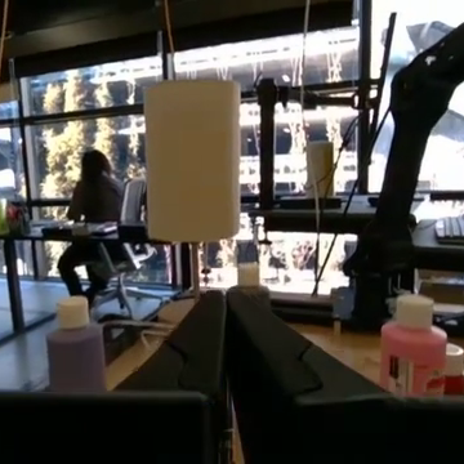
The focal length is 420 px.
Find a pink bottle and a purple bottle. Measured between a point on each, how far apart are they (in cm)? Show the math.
Pink bottle: pixel (413, 342), depth ≈ 33.6 cm
Purple bottle: pixel (74, 340), depth ≈ 35.8 cm
Difference in the image plane ≈ 28.0 cm
Depth difference = 35.8 - 33.6 = 2.2 cm
Distance = √(difference in the image plane² + depth difference²) = √(28.0² + 2.2²) = 28.1 cm
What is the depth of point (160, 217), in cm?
67.9
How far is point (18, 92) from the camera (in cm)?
398.2
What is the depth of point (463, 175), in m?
3.061
